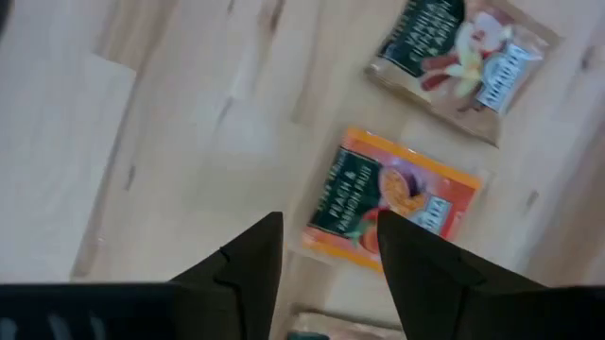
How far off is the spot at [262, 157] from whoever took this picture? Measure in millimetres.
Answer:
150 millimetres or so.
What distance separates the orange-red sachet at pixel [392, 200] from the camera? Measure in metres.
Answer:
Maybe 0.154 metres.
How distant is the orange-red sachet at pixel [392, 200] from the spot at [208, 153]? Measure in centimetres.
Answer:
That's roughly 9.4 centimetres.
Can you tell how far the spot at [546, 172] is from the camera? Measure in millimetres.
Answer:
About 155 millimetres.
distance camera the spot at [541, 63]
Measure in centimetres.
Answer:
I'd estimate 14.6 centimetres.
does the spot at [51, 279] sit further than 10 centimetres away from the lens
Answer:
yes
